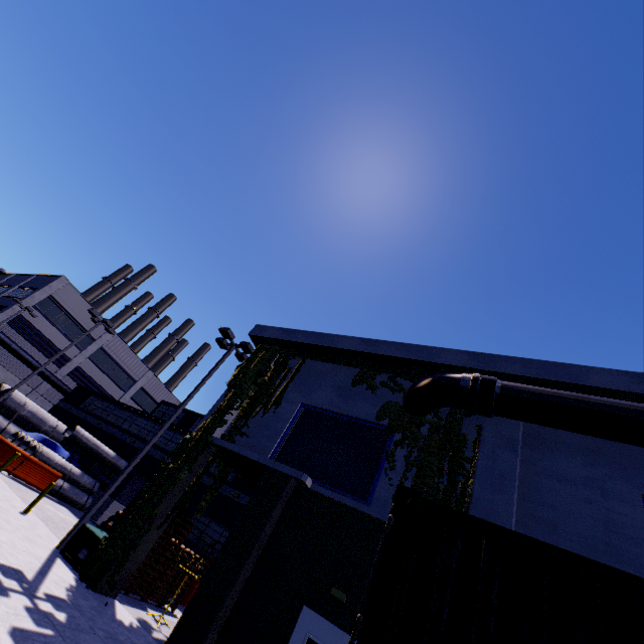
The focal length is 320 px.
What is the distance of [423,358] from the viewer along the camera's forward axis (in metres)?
11.3

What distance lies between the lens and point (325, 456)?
11.0m

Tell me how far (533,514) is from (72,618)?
1086cm

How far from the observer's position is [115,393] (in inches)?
1661

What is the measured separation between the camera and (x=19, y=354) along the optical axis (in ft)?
107

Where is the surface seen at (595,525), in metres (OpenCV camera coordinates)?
(6.38, 4.76, 7.52)

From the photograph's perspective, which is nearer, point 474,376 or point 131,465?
point 474,376

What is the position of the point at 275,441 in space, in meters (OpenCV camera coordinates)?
(-1.73, 4.40, 11.89)

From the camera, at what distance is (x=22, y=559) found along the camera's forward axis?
8195mm

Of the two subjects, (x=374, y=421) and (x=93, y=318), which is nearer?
(x=374, y=421)

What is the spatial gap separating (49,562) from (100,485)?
18.5 meters

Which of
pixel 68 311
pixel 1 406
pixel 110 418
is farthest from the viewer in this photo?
pixel 68 311

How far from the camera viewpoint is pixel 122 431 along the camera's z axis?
1111 inches

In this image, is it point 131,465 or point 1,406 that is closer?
point 131,465

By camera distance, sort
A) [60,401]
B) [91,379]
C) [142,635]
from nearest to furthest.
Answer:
[142,635]
[60,401]
[91,379]

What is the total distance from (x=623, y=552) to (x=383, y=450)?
5815 millimetres

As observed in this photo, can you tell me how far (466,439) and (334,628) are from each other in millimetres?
5927

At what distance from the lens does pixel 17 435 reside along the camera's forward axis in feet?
75.1

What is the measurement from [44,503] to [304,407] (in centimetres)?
1640

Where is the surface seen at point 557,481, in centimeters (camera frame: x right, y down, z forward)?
(615, 416, 839)

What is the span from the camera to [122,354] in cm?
4250

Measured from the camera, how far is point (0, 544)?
8.20 metres

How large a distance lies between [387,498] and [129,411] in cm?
2890
